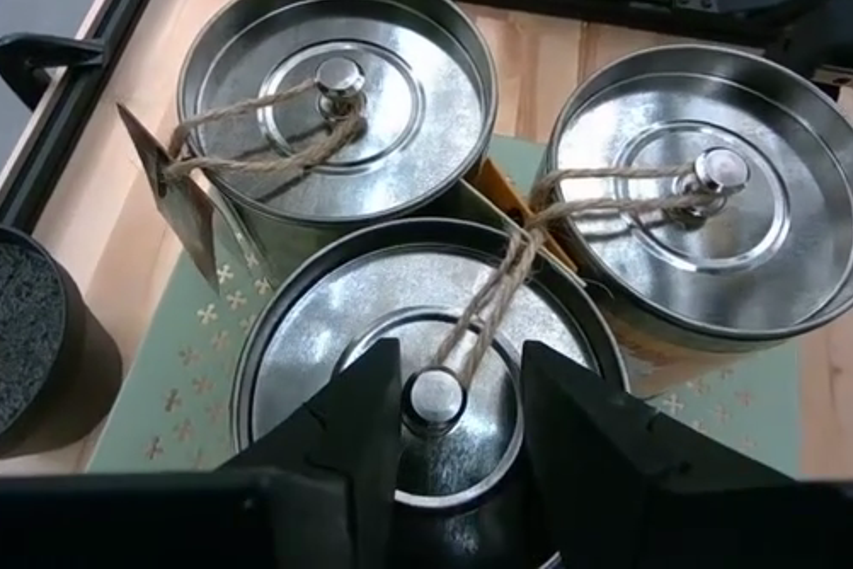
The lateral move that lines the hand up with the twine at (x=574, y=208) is 1.0 inches to the right.
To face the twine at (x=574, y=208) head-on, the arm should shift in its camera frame up.
